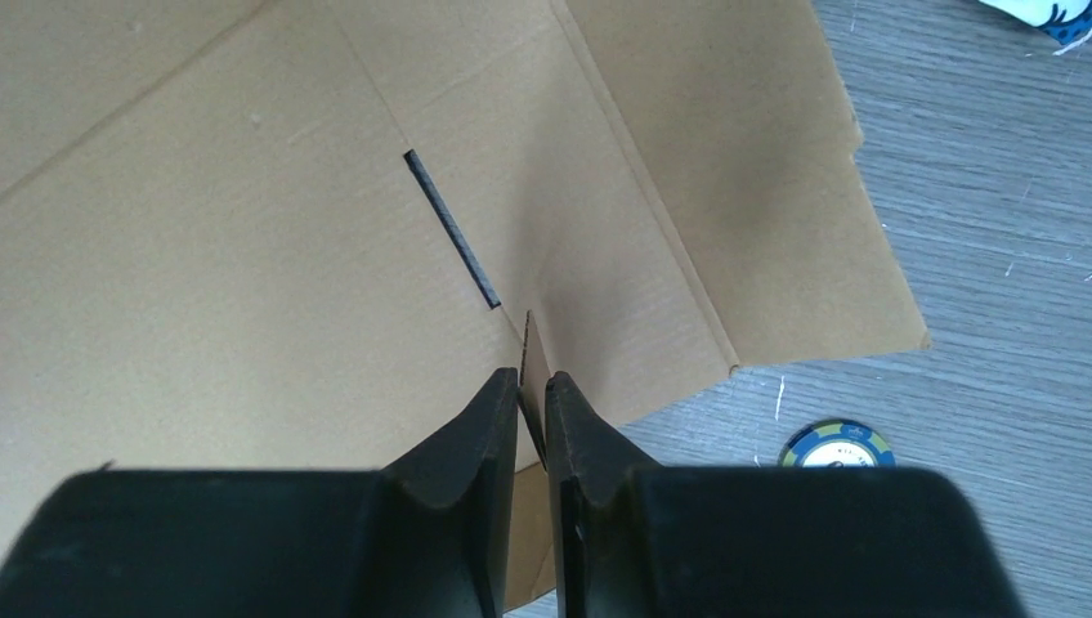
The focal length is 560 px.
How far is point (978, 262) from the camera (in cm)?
18.1
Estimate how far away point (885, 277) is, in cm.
16.2
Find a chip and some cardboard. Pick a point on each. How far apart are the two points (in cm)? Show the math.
Chip: at (836, 443), depth ≈ 19.7 cm
Cardboard: at (251, 325), depth ≈ 20.8 cm
Gap across the image ≈ 21.8 cm
Depth gap = 20.8 - 19.7 = 1.1 cm
Straight-line distance = √(gap across the image² + depth gap²) = √(21.8² + 1.1²) = 21.8 cm
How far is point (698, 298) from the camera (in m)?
0.180
